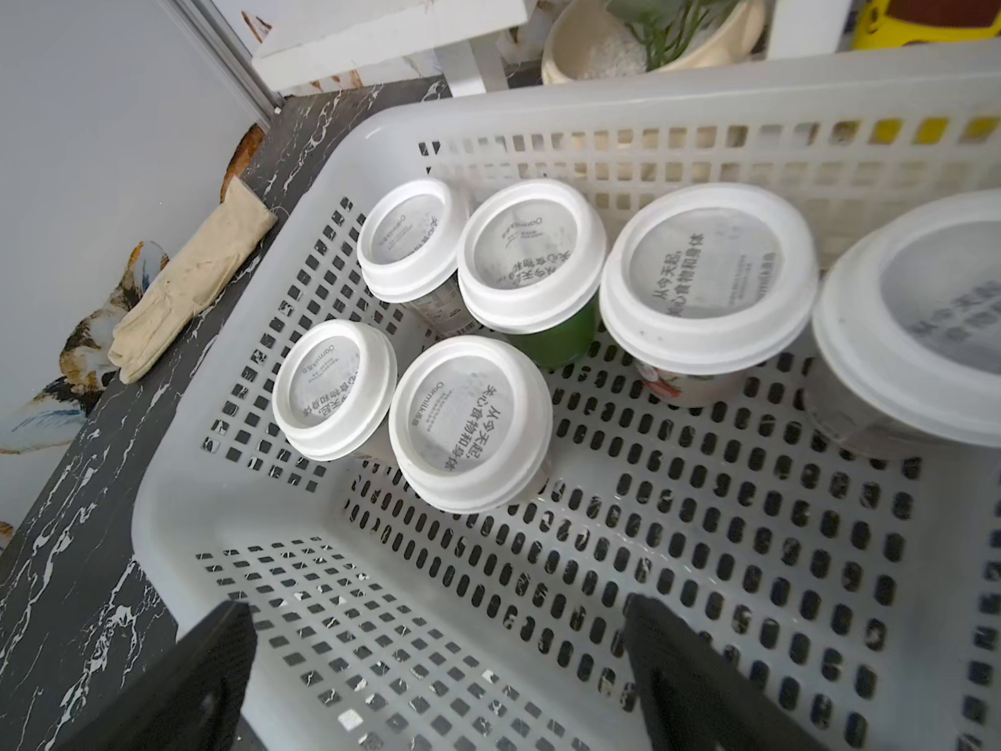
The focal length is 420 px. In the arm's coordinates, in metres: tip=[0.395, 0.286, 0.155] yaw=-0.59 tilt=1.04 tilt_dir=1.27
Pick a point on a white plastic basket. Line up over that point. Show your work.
White plastic basket: pixel (703, 86)
Where the gripper would land: (559, 627)
Error right in the image ≈ 0.098 m
Error up in the image ≈ 0.172 m
Image right, in the arm's axes = (cos(yaw), sin(yaw)) = (cos(-0.59), sin(-0.59)) = (0.831, -0.556)
Image up, in the arm's axes = (-sin(yaw), cos(yaw)) = (0.556, 0.831)
Move = error right × image right + error up × image up = 0.098 × (0.831, -0.556) + 0.172 × (0.556, 0.831) = (0.177, 0.088) m
Target = tip + move = (0.395, 0.286) + (0.177, 0.088) = (0.572, 0.374) m
Distance to move = √(0.177² + 0.088²) = 0.198 m
Lined up to begin with (within 0.02 m)? 0.198 ≥ 0.02, so no
